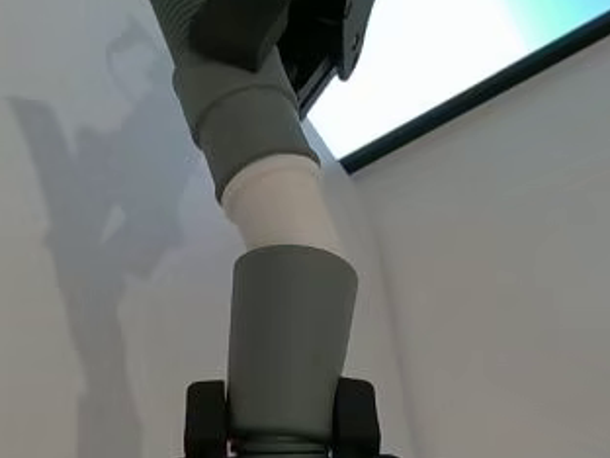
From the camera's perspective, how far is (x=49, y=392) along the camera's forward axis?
0.25 m

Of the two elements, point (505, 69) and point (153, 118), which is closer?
point (153, 118)

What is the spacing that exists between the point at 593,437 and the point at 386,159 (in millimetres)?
562

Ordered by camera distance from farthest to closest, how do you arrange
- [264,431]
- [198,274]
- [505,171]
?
1. [505,171]
2. [198,274]
3. [264,431]

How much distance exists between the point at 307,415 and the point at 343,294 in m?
0.03

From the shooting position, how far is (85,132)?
1.183 feet

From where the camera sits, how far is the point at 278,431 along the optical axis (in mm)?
156

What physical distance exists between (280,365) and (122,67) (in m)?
0.31

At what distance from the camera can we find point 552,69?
1057 mm

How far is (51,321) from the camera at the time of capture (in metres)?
0.27

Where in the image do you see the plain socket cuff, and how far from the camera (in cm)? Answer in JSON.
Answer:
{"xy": [290, 329], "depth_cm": 16.3}

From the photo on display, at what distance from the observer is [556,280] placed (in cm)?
82.8

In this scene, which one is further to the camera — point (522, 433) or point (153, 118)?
point (522, 433)

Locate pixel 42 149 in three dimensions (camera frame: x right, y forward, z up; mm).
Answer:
(-112, 325, 34)

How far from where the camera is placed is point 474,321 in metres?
0.87

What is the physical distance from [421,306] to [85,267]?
0.68 meters

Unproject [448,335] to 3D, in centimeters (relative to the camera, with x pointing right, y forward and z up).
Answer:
(16.3, 88.2, -12.3)

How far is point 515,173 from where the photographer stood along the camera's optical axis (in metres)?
0.97
